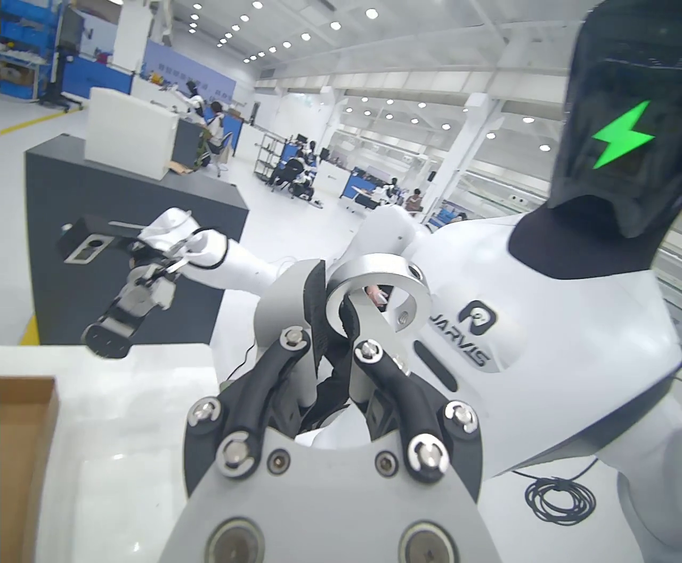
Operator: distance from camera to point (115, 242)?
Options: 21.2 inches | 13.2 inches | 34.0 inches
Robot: 13.2 inches
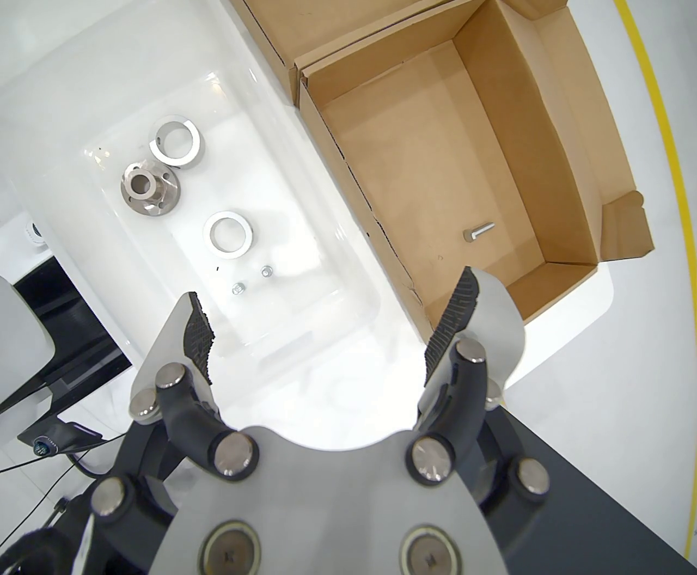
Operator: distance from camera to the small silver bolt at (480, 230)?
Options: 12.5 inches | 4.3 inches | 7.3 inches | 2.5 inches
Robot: 12.5 inches
